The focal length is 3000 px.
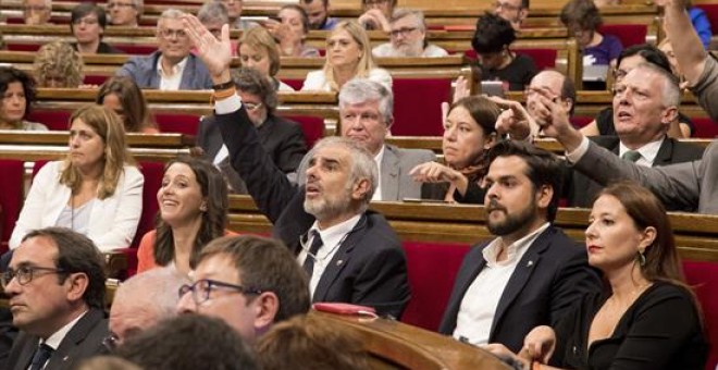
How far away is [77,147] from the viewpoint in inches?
216

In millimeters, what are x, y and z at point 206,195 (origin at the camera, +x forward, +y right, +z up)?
(4730, -241, -16)

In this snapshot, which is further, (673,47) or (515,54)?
(515,54)

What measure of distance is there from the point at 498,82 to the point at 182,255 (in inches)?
91.1

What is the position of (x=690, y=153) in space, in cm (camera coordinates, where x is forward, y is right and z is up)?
(480, 53, 5)

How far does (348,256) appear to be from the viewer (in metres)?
4.26

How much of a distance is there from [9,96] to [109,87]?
405 mm

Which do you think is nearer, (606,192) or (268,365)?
(268,365)

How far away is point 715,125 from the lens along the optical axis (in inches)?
243

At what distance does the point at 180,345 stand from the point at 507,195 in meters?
2.31

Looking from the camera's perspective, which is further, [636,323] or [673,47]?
[673,47]

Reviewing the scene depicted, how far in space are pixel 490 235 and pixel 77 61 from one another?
325cm

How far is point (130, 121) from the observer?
627 cm

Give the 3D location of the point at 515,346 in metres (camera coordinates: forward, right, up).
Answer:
(3.98, 0.21, -0.21)

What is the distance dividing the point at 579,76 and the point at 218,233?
10.1 feet

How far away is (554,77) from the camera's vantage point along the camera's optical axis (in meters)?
6.03

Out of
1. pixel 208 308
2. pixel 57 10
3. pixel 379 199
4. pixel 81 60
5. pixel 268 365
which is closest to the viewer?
pixel 268 365

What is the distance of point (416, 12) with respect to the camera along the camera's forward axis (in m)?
7.87

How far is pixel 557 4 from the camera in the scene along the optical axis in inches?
400

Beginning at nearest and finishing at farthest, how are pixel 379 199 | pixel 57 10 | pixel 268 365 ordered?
pixel 268 365 → pixel 379 199 → pixel 57 10

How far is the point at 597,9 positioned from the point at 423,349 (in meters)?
5.48

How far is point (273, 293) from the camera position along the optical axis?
2957 millimetres

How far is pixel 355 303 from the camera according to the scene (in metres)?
4.21
